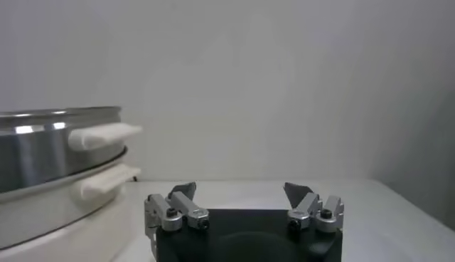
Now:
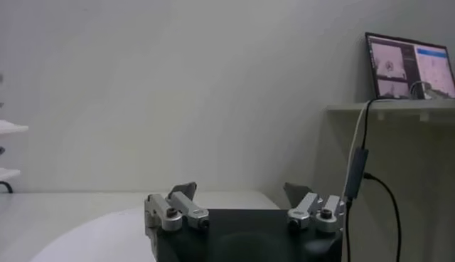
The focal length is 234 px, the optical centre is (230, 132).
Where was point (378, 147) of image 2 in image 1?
out of view
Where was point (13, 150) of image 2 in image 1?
[132, 145]
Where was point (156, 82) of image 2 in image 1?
[246, 65]
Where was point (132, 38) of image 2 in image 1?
[218, 23]
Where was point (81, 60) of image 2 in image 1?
[174, 55]
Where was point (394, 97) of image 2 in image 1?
out of view
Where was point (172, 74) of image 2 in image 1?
[261, 54]
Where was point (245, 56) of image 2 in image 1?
[347, 16]
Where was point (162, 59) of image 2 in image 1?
[250, 39]
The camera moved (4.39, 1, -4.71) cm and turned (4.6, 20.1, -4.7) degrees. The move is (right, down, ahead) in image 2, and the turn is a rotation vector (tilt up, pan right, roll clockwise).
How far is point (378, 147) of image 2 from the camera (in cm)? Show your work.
In image 1: out of view, so can't triangulate
Estimated depth ≈ 82.5 cm
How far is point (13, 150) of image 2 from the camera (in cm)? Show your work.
In image 1: (132, 145)
Lens distortion: small
With the camera's turn undone = (132, 145) rotated by (-4.6, -20.1, 4.7) degrees = (10, 156)
Parallax in y = 156 − 150 = 6 px, too small to triangulate
Estimated depth ≈ 55.8 cm
